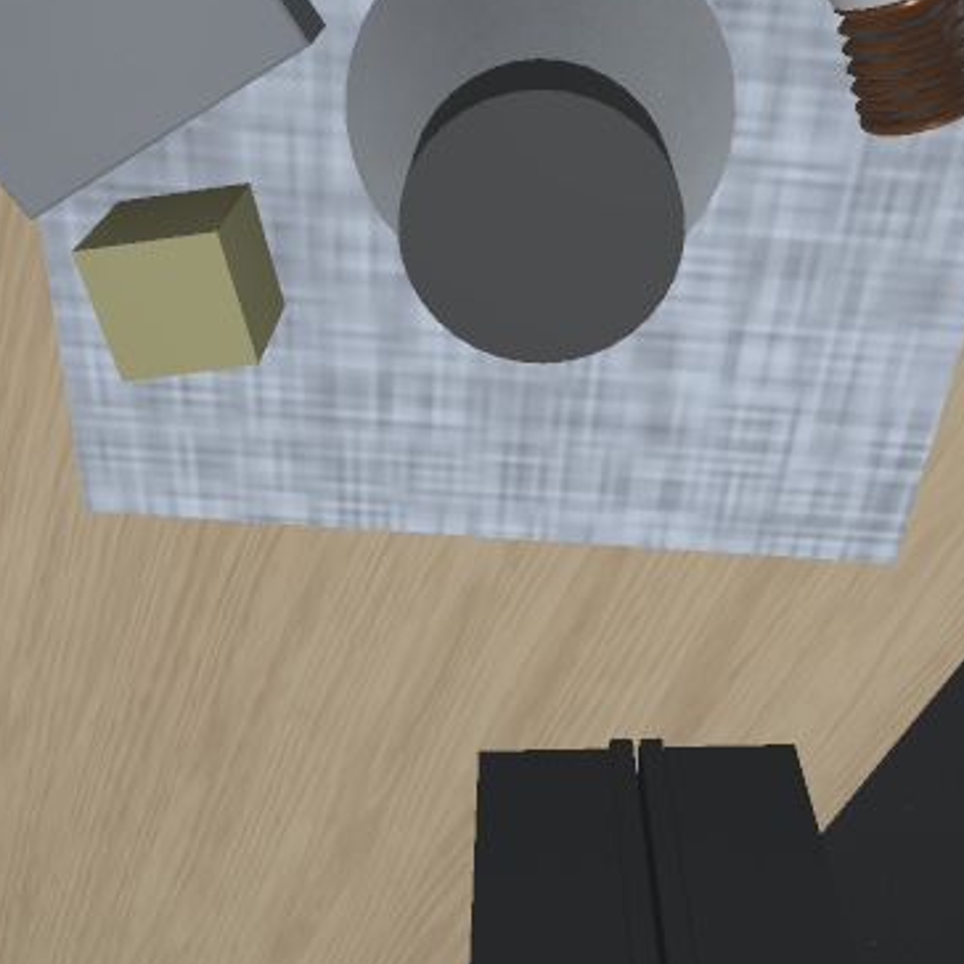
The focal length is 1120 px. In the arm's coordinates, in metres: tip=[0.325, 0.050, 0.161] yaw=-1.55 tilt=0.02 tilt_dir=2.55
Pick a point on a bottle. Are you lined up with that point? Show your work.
Bottle: pixel (541, 144)
Spot straight below the gripper: (581, 202)
Gap right in the picture ~ -0.009 m
Gap up in the picture ~ 0.056 m
Picture right, in the arm's axes = (cos(yaw), sin(yaw)) = (cos(-1.55), sin(-1.55)) = (0.021, -1.000)
Picture up, in the arm's axes = (-sin(yaw), cos(yaw)) = (1.000, 0.021)
Move = gap right * picture right + gap up * picture up = -0.009 * (0.021, -1.000) + 0.056 * (1.000, 0.021) = (0.056, 0.010) m
Goal = tip + move = (0.325, 0.050) + (0.056, 0.010) = (0.381, 0.060) m
Distance to move = sqrt(0.056**2 + 0.010**2) = 0.057 m
Lined up (within 0.02 m)? 0.057 >= 0.02, so no
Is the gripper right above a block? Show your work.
Block: pixel (181, 282)
Spot straight below the gripper: (581, 202)
Gap right in the picture ~ -0.085 m
Gap up in the picture ~ -0.005 m
Picture right, in the arm's axes = (cos(yaw), sin(yaw)) = (cos(-1.55), sin(-1.55)) = (0.021, -1.000)
Picture up, in the arm's axes = (-sin(yaw), cos(yaw)) = (1.000, 0.021)
Move = gap right * picture right + gap up * picture up = -0.085 * (0.021, -1.000) + (-0.005) * (1.000, 0.021) = (-0.007, 0.085) m
Goal = tip + move = (0.325, 0.050) + (-0.007, 0.085) = (0.318, 0.135) m
Distance to move = sqrt((-0.007)**2 + 0.085**2) = 0.085 m
Lined up (within 0.02 m)? 0.085 >= 0.02, so no
